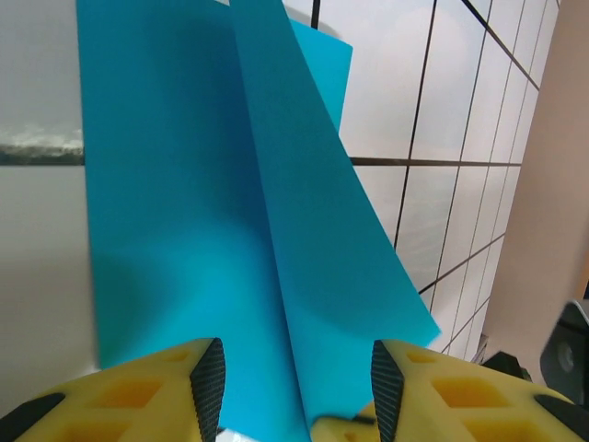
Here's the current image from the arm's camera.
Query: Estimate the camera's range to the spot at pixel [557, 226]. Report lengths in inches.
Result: Its depth is about 21.8 inches.
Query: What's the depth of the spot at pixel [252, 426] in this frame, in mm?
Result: Around 143 millimeters.
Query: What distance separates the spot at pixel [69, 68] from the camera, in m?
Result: 0.074 meters, roughly.
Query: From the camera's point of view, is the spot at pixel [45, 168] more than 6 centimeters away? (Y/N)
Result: Y.
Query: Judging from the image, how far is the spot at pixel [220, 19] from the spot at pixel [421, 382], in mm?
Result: They're about 99 millimeters apart.
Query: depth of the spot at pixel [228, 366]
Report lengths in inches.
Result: The spot at pixel [228, 366] sits about 5.1 inches away.
